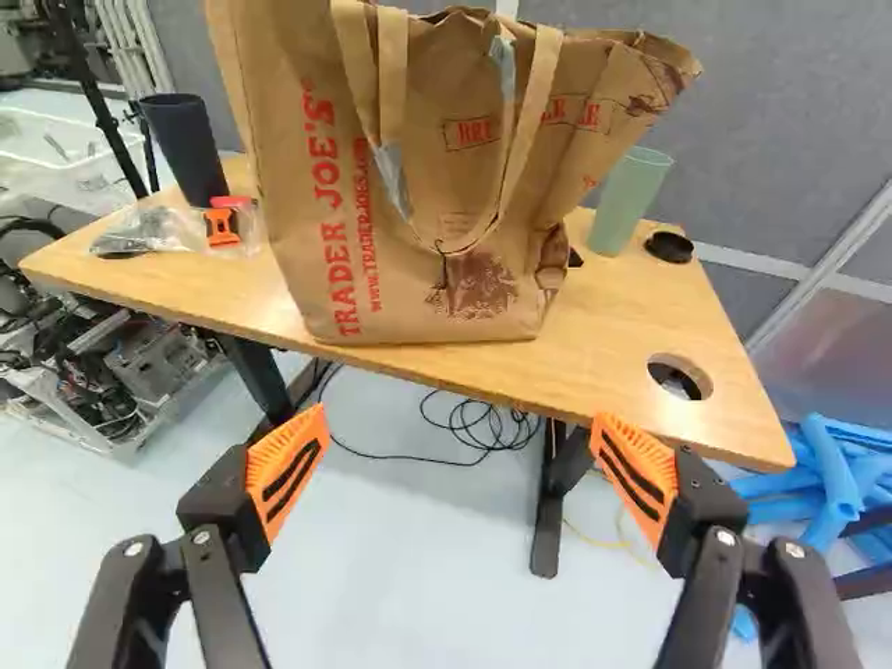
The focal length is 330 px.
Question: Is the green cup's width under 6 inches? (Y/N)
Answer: Y

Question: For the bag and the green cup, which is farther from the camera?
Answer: the green cup

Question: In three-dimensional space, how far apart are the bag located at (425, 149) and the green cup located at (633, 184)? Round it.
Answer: 15 inches

